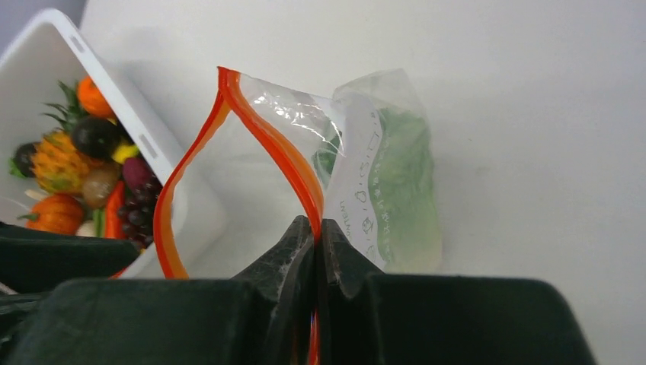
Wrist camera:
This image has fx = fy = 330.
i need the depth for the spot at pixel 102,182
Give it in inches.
Close to 18.4 in.
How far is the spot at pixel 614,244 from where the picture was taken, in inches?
13.9 in or so.
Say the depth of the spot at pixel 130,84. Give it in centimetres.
It's about 55.1 cm away.
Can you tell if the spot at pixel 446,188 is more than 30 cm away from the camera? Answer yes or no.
Yes.
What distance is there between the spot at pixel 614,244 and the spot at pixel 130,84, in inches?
Roughly 28.0 in.
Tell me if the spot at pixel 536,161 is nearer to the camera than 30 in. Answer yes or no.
Yes.
